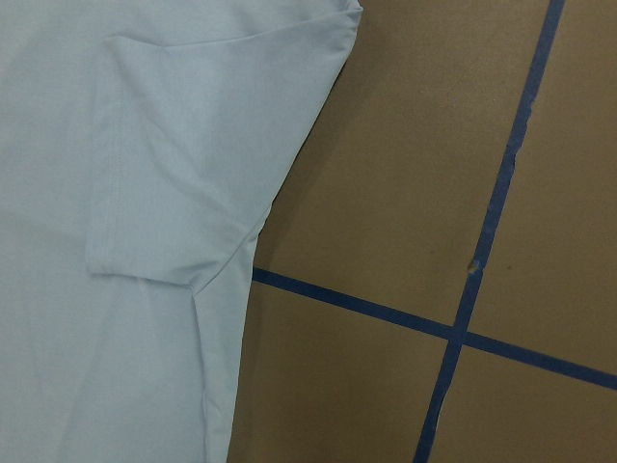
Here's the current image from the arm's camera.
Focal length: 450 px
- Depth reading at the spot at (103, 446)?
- 334 mm
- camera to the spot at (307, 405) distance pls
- 325 mm
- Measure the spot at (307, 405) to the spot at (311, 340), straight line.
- 47 mm
